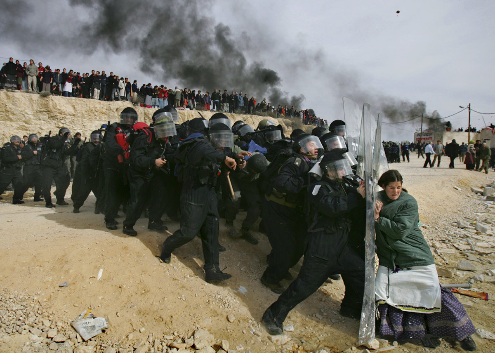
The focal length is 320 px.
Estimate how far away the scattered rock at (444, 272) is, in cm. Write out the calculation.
Opposite edges: (436, 271), (453, 273)
Actual size ≈ 25.7 cm
Apparent size = sqrt((453 - 436)^2 + (273 - 271)^2) = 17 px
Distance = focal length * actual size / apparent size = 320 * 25.7 / 17 = 483.8 cm
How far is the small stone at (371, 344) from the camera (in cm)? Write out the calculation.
Opposite edges: (362, 344), (379, 344)
Actual size ≈ 15.4 cm
Apparent size = 379 - 362 = 17 px
Distance = focal length * actual size / apparent size = 320 * 15.4 / 17 = 289.9 cm
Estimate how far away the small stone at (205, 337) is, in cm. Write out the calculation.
Opposite edges: (193, 338), (214, 338)
Actual size ≈ 19.5 cm
Apparent size = 214 - 193 = 21 px
Distance = focal length * actual size / apparent size = 320 * 19.5 / 21 = 297.1 cm
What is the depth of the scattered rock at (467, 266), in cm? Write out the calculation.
Opposite edges: (456, 267), (476, 269)
Actual size ≈ 32.2 cm
Apparent size = sqrt((476 - 456)^2 + (269 - 267)^2) = 20 px
Distance = focal length * actual size / apparent size = 320 * 32.2 / 20 = 515.2 cm
